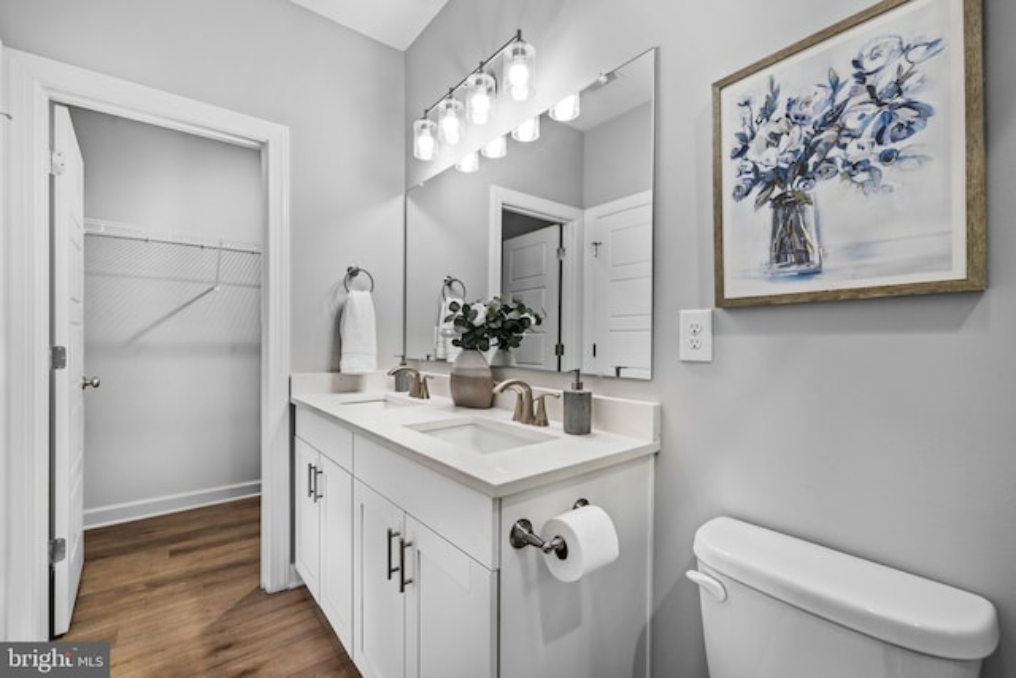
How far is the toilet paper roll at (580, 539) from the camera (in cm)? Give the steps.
Endpoints: (543, 559), (614, 524)
True size ≈ 14.9 cm
Size in pixels = √((614 − 543)² + (559 − 524)²) = 79 px
Focal length ≈ 470 px
Depth = focal length × true size / size in pixels = 470 × 14.9 / 79 = 88.6 cm
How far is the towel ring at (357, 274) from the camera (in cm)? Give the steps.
Endpoints: (343, 281), (375, 281)
True size ≈ 14.9 cm
Size in pixels = 375 − 343 = 32 px
Depth = focal length × true size / size in pixels = 470 × 14.9 / 32 = 218.8 cm
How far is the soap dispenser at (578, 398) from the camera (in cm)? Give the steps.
Endpoints: (577, 369), (577, 435)
True size ≈ 17.9 cm
Size in pixels = 435 − 369 = 66 px
Depth = focal length × true size / size in pixels = 470 × 17.9 / 66 = 127.5 cm
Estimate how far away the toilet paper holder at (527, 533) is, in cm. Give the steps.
Endpoints: (510, 544), (588, 501)
True size ≈ 17.1 cm
Size in pixels = √((588 − 510)² + (544 − 501)²) = 89 px
Depth = focal length × true size / size in pixels = 470 × 17.1 / 89 = 90.3 cm
